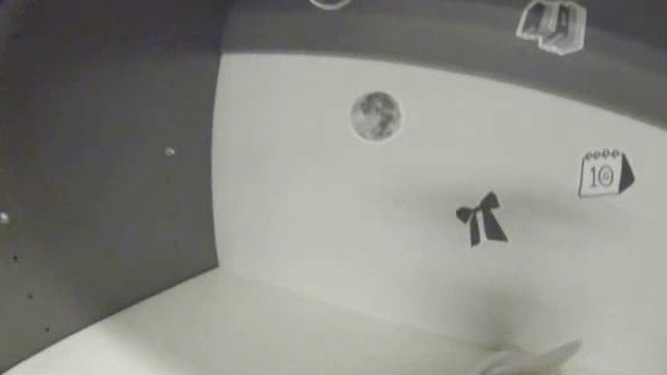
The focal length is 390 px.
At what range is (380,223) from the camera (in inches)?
11.42

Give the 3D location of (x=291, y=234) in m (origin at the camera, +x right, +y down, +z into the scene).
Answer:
(-0.038, 0.046, 0.334)

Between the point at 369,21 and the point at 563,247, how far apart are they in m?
0.24

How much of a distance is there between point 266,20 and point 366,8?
90 mm

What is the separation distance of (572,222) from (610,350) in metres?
0.15

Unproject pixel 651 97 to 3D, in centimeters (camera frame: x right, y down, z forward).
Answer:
(19.2, -8.0, 17.4)

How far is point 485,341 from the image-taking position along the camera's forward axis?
27.5 centimetres

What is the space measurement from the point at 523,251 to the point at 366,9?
23.6 centimetres

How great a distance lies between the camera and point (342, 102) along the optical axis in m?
0.28

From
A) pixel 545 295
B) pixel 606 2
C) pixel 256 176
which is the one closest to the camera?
pixel 606 2

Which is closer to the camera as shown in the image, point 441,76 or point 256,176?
point 441,76

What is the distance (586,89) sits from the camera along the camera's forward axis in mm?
195

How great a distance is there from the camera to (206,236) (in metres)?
0.37

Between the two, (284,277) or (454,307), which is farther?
(284,277)

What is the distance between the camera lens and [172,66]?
10.76 inches

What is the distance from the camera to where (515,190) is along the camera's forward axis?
0.771ft

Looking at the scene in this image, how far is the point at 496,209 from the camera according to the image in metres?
0.24

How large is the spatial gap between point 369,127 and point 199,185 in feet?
0.58

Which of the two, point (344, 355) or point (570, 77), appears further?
point (344, 355)

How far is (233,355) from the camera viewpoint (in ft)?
0.80

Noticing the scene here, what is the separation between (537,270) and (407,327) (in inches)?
5.11

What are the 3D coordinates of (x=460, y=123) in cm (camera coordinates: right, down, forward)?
(8.2, -5.1, 24.2)

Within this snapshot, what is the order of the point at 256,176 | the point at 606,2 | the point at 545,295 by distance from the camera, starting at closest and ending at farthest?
the point at 606,2 → the point at 545,295 → the point at 256,176
